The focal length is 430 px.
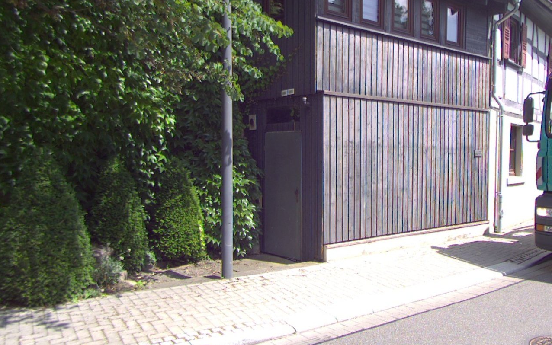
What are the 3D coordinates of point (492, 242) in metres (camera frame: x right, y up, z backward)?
(4.05, -1.26, -7.68)

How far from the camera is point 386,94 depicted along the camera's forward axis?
23.8ft

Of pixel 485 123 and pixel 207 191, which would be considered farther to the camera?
pixel 485 123

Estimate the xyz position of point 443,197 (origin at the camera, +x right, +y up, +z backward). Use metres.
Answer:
(3.23, -0.47, -8.02)

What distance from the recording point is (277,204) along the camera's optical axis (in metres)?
7.18

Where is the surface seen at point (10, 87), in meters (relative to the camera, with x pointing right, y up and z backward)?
(-3.49, 1.08, -5.89)

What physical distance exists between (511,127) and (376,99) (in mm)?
5232

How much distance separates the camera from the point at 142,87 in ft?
22.6

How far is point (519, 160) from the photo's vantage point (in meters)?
10.2

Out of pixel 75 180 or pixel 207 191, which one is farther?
pixel 207 191

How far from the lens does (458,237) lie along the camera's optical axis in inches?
319

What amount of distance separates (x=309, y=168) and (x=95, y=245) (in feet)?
10.3

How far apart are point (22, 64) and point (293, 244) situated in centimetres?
457

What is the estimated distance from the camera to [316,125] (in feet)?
21.2

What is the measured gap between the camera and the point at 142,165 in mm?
7138

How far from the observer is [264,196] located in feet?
24.4

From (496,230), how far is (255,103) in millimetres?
5819

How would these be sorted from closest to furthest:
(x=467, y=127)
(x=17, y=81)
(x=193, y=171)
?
(x=17, y=81), (x=193, y=171), (x=467, y=127)

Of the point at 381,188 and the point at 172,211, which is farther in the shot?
the point at 381,188

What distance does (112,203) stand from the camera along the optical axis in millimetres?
5931

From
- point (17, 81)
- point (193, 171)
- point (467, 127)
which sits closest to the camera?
point (17, 81)

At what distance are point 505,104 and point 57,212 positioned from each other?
9.65 m

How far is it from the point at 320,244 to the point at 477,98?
493cm
